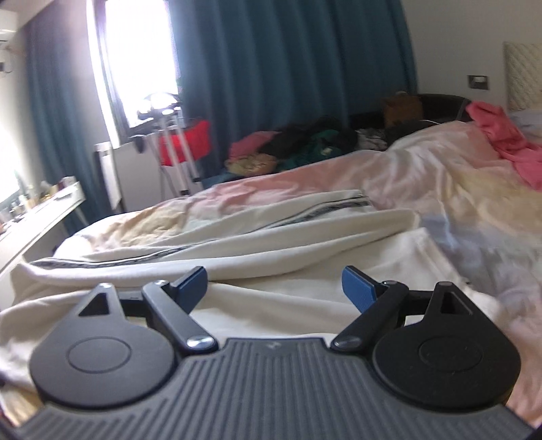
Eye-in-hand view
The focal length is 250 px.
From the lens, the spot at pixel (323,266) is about 359 millimetres away.
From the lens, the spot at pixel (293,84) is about 1513 millimetres away.
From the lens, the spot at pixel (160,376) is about 41 millimetres away.
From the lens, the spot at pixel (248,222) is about 541 millimetres away.
